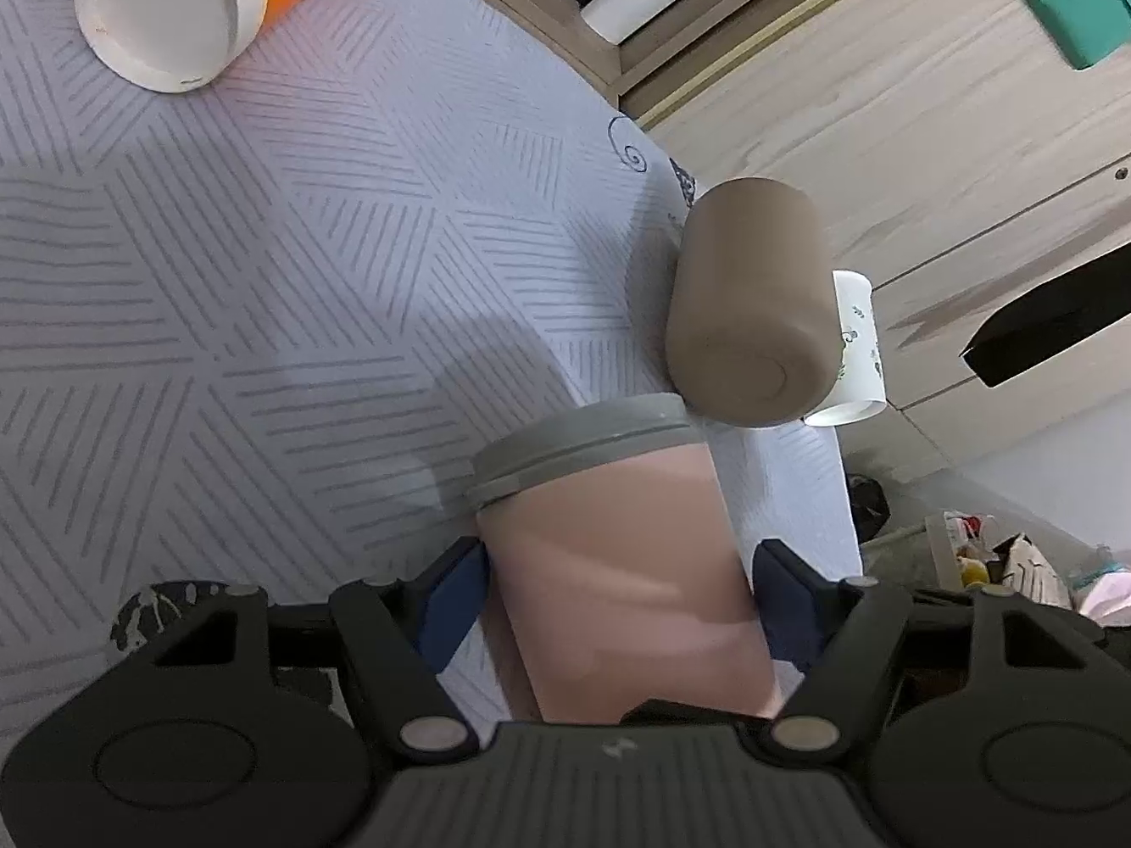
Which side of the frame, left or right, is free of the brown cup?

Left.

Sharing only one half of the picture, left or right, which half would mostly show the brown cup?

Right.

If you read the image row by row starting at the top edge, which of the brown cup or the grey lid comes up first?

The brown cup.

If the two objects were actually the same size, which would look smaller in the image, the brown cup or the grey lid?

The brown cup.

